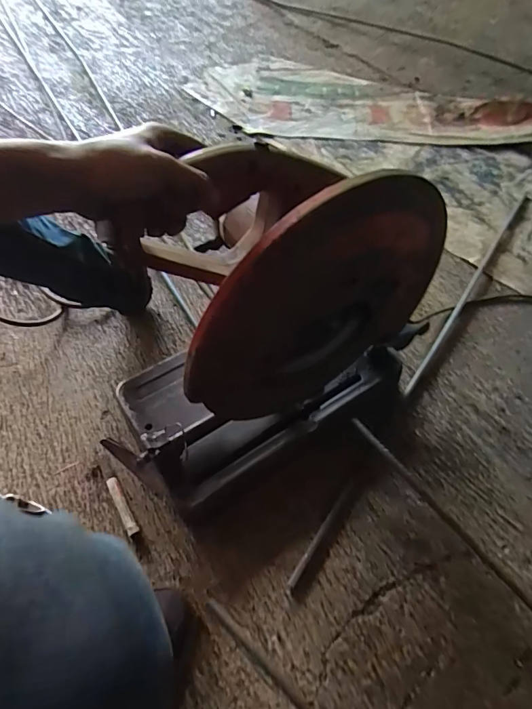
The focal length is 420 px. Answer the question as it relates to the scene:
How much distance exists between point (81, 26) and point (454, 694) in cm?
252.4

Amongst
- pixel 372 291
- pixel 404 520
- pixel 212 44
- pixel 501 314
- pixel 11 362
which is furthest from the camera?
pixel 212 44

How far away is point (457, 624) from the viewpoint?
58.4 cm

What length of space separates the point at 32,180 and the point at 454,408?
746mm

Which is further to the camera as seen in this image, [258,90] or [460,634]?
[258,90]

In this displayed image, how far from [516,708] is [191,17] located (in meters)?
2.456

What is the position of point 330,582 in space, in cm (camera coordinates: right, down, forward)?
(9.5, 33.4, 60.9)

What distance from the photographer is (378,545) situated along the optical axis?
2.102 feet

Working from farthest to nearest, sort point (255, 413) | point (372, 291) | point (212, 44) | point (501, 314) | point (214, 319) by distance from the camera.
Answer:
point (212, 44) > point (501, 314) > point (255, 413) > point (372, 291) > point (214, 319)

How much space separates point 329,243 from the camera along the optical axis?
371 mm

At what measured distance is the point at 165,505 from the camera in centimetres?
66.8

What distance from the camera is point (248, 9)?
6.550ft

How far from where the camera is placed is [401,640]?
1.872ft

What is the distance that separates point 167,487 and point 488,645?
1.633 ft

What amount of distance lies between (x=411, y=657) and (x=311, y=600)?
14.6 centimetres

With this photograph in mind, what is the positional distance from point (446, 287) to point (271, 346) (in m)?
0.693

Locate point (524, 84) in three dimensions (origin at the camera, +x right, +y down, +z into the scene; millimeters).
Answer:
(932, -974, 1500)

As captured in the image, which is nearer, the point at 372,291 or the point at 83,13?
the point at 372,291

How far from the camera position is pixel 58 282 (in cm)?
68.3

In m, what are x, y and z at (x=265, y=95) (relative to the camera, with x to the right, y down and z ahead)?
(-0.001, -0.919, 1.475)

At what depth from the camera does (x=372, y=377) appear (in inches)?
28.72

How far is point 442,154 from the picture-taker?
130.2 centimetres

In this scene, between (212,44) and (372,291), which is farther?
(212,44)
